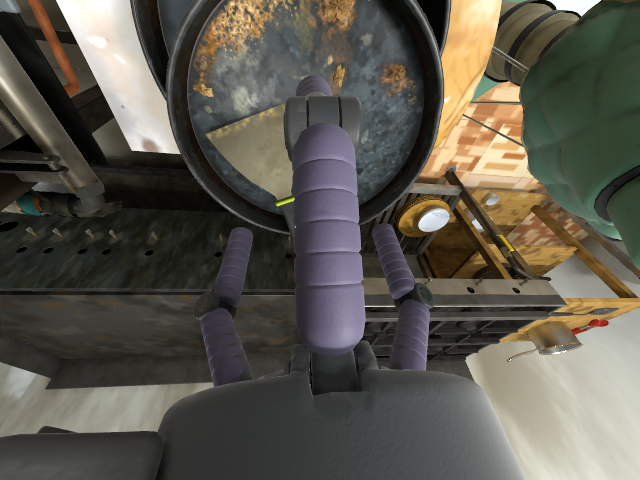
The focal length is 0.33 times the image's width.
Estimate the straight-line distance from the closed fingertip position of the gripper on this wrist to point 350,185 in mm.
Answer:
85

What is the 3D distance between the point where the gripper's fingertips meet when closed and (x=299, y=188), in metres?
0.084

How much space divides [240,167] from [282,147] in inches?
2.53

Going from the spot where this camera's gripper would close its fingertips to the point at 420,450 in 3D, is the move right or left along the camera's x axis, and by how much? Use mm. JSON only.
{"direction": "right", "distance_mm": 17}

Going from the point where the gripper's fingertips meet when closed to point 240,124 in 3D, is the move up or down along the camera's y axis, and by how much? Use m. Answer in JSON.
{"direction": "up", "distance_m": 0.123}

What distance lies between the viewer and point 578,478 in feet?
3.363

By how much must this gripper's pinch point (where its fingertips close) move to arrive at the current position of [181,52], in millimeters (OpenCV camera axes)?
(-130, -160, 94)

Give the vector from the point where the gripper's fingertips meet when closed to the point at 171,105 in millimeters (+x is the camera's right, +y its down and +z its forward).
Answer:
(-153, -121, 115)

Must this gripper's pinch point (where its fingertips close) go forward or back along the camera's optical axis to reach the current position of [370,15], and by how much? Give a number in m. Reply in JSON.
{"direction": "forward", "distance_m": 0.100}

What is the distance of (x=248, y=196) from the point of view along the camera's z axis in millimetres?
381

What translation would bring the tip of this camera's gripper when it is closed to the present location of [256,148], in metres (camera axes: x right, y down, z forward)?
(-0.080, -0.100, 0.176)

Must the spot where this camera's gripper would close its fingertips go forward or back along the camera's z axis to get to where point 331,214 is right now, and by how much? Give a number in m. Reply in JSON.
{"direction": "back", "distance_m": 0.087}

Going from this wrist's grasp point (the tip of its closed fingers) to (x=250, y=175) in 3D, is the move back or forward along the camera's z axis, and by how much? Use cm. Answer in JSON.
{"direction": "forward", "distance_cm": 19.5}

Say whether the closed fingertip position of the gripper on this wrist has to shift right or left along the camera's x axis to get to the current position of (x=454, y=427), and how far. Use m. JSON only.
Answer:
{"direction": "right", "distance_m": 0.024}

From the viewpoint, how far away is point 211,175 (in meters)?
0.335

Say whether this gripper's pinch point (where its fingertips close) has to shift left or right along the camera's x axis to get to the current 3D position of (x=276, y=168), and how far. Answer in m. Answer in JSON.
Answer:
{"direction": "left", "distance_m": 0.057}

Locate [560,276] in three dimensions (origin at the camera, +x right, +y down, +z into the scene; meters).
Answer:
(1.907, 0.289, 1.841)

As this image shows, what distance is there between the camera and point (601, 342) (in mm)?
1489

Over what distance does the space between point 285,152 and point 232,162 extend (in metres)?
0.073

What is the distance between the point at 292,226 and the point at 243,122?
15.6cm
